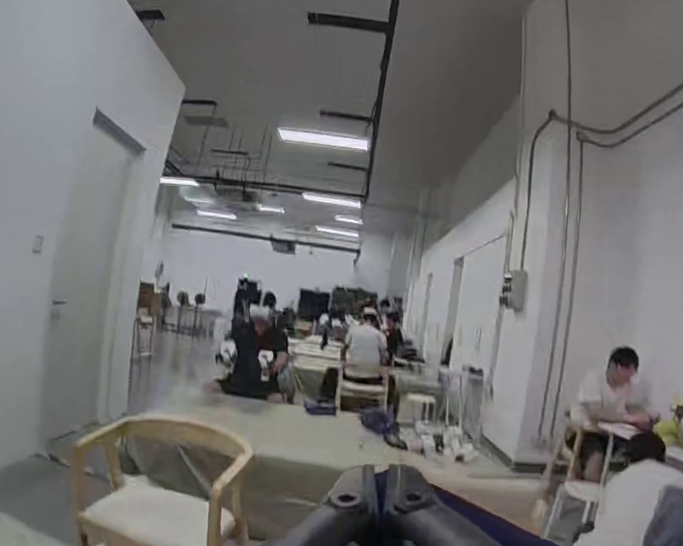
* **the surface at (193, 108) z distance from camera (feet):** 28.9
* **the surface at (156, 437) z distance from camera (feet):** 5.0
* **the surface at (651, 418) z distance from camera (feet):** 7.6
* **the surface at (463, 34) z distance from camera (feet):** 17.7
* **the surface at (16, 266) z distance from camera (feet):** 6.6
